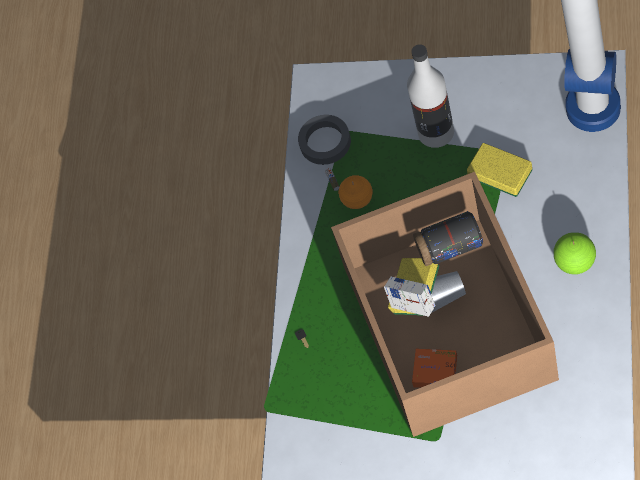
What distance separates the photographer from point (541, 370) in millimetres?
3656

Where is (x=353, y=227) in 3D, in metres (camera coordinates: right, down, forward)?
(0.065, -0.024, 3.771)

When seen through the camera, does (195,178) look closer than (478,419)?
No

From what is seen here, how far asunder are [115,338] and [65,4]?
1043mm

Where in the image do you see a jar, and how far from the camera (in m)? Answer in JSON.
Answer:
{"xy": [448, 238], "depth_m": 3.703}

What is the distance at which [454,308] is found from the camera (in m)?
3.824

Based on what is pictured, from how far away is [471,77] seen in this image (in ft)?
13.389

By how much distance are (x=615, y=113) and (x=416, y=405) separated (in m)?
0.785

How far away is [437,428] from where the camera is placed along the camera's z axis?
3.711 meters

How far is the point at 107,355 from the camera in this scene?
186.46 inches

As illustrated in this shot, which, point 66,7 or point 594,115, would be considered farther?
point 66,7

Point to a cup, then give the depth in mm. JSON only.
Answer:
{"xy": [447, 289], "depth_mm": 3781}

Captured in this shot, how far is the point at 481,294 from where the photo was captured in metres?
3.829

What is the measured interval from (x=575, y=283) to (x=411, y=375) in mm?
372

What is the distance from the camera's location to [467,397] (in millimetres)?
3645

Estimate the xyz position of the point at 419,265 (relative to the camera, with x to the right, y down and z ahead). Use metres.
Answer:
(0.194, 0.050, 3.771)

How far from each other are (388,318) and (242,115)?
1309 millimetres

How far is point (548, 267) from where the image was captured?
3838 mm

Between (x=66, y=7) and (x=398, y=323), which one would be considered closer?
(x=398, y=323)
